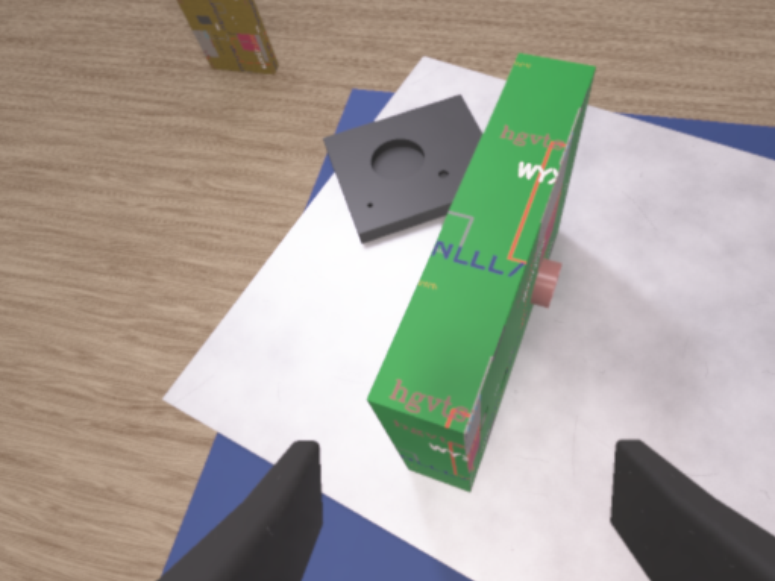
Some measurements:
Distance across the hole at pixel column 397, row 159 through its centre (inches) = 1.8 inches
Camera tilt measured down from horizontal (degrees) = 58°
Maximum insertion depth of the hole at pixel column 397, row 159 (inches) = 0.4 inches
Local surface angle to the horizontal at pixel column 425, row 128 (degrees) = 0°
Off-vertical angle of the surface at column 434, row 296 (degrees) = 90°
